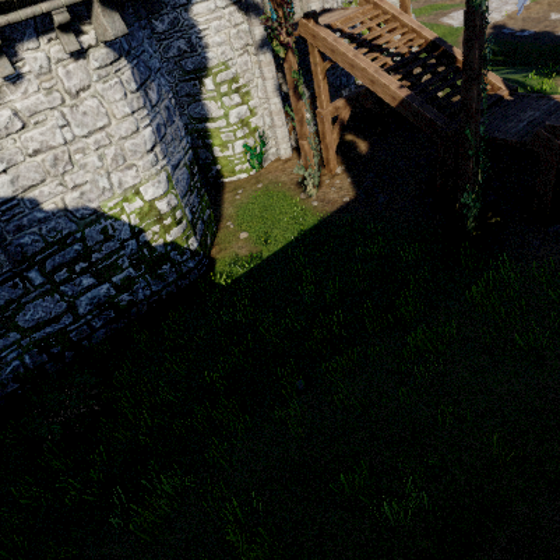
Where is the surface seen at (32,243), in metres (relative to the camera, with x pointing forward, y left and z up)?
(10.53, 6.09, 0.91)

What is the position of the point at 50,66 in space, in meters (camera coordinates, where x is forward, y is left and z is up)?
(9.31, 5.07, 4.73)

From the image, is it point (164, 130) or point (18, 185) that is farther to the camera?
point (164, 130)

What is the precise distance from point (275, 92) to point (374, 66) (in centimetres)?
505

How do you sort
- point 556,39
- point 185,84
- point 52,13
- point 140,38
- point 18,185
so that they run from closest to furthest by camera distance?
point 52,13
point 18,185
point 140,38
point 185,84
point 556,39

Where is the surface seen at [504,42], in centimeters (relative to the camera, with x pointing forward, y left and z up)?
(2363, -1165, 1249)

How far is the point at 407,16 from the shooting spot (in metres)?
15.2

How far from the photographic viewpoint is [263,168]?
19.4m

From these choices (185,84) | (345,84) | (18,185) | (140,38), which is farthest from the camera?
(345,84)

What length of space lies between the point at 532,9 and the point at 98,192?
2838cm

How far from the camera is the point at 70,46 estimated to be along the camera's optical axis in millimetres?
9246

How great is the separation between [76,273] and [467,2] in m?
11.0

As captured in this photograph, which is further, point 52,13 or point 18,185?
point 18,185

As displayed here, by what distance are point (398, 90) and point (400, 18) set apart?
3.80 metres

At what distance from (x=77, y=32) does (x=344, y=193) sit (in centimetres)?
1000

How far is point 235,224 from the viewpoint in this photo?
642 inches

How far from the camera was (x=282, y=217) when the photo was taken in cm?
1601

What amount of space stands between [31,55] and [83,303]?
6.23 metres

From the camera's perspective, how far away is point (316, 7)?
56.9 ft

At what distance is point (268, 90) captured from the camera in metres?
17.5

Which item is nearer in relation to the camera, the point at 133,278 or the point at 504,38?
the point at 133,278

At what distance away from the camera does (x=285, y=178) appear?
59.9 ft

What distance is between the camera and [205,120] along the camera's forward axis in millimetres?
17543
